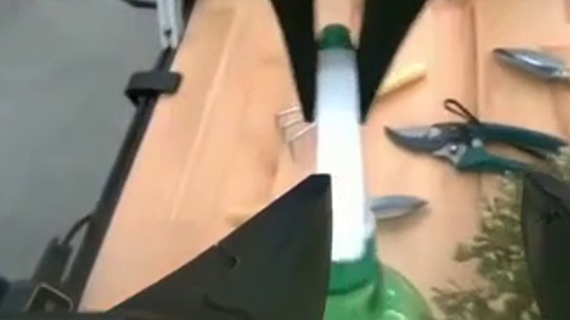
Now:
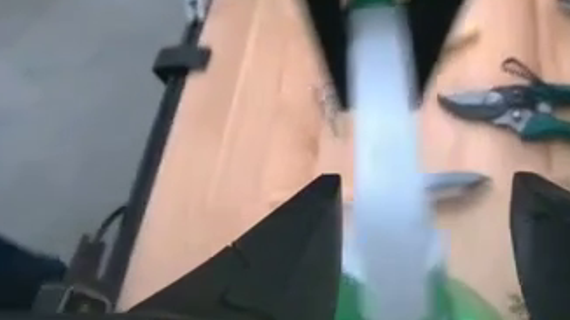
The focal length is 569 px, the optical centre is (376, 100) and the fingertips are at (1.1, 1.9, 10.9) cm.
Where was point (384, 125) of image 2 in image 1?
[340, 149]
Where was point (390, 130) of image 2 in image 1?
[346, 152]
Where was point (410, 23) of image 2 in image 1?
[357, 66]
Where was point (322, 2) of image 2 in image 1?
[298, 42]
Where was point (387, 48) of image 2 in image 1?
[345, 84]
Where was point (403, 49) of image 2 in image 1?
[355, 87]
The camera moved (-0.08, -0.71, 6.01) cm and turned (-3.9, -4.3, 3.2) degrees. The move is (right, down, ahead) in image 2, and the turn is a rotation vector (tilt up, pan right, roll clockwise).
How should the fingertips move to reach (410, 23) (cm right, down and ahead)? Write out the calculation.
Same point in image 1: (357, 66)
Lens distortion: small, but the point shifts too little to triangulate reliably
Depth by eye ≈ 14.4 cm
Right of the camera = (x - centre x) * depth / focal length = (410 - 376) * 14.4 / 569 = 0.9 cm
Down from the camera = (y - centre y) * depth / focal length = (23 - 100) * 14.4 / 569 = -1.9 cm
From the fingertips = (right, down, depth) - fingertips = (0.9, -1.9, 14.4) - (1.1, 1.9, 10.9) = (-0.2, -3.8, 3.5) cm
Between the fingers? no
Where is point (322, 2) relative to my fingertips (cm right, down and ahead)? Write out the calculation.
Same point in image 1: (298, 42)
Lens distortion: small
With the camera's turn undone = (298, 42) rotated by (3.9, 4.3, -3.2) degrees = (336, 6)
Parallax in x = 336 - 322 = 14 px
Pixels from centre = 336 - 376 = -40 px
Depth = (focal length * move right - pixels from centre * move ahead) / parallax = (569 * (-0.08) - (-40) * 6.01) / 14 = (-45.52 - (-240.4)) / 14 = 194.88 / 14 = 13.9 cm
Right of the camera = (x - centre x) * depth / focal length = (322 - 376) * 13.9 / 569 = -1.3 cm
Down from the camera = (y - centre y) * depth / focal length = (2 - 100) * 13.9 / 569 = -2.4 cm
From the fingertips = (right, down, depth) - fingertips = (-1.3, -2.4, 13.9) - (1.1, 1.9, 10.9) = (-2.4, -4.3, 3.0) cm
Between the fingers? no
